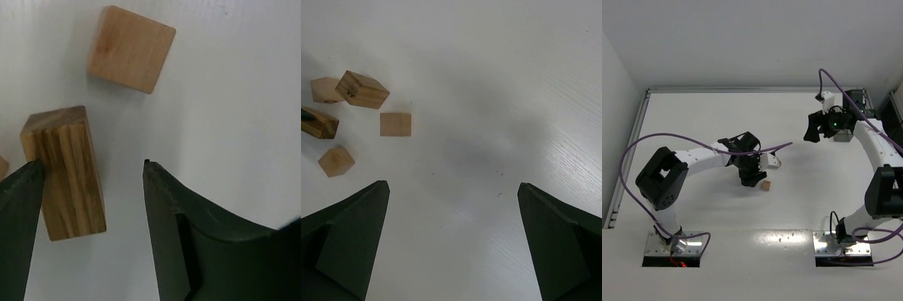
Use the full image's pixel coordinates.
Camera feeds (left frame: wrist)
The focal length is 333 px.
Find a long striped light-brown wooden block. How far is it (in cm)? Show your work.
Location: (62, 174)
Edge pixels: (50, 111), (74, 236)
Size in pixels = sqrt((74 - 50)^2 + (236 - 111)^2) = 127 px
True size ≈ 6.3 cm
Depth = focal length * true size / size in pixels = 333 * 6.3 / 127 = 16.5 cm
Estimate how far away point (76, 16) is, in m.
0.16
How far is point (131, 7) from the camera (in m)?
0.16
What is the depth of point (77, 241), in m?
0.20
